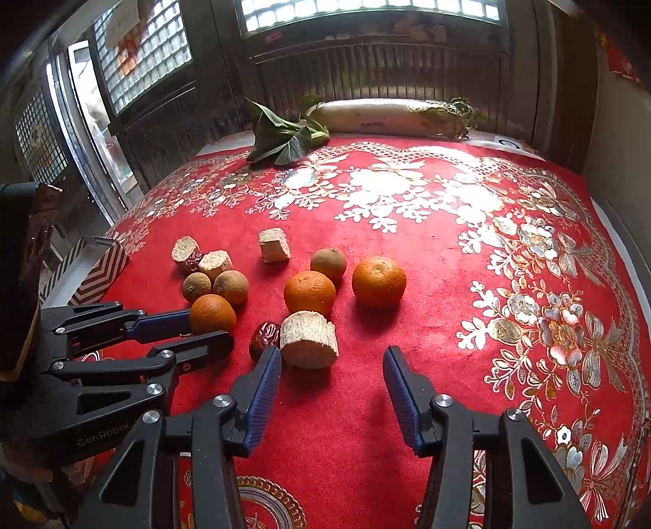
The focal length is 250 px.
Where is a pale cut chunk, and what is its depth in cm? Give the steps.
Pixel: (308, 340)
Edges: (280, 339), (336, 339)
Apparent span = 336 - 280 = 56 px
Real span ~ 3.0 cm
Distance = focal length * real span / apparent span = 250 * 3.0 / 56 = 13.4 cm
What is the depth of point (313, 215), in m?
0.240
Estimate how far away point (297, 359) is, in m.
0.135
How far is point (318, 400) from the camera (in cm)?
13.0
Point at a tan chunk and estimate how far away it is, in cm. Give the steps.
Pixel: (274, 247)
Edges: (270, 229), (278, 261)
Apparent span = sqrt((278 - 270)**2 + (261 - 229)**2) = 33 px
Real span ~ 2.6 cm
Distance = focal length * real span / apparent span = 250 * 2.6 / 33 = 19.7 cm
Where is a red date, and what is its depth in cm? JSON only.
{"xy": [267, 333], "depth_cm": 14.4}
